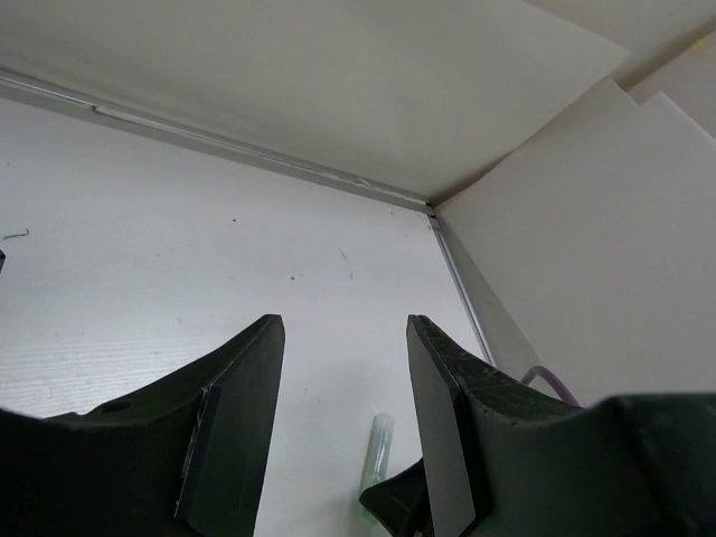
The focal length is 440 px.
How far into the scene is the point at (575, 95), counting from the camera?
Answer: Close to 69.2 centimeters.
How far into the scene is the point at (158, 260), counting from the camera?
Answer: Close to 40.7 centimeters.
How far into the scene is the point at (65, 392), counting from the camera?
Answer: Close to 30.9 centimeters.
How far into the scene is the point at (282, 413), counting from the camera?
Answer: Close to 42.2 centimeters.
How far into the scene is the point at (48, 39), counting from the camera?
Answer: Close to 39.1 centimeters.
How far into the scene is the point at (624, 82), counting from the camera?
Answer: Close to 69.7 centimeters.
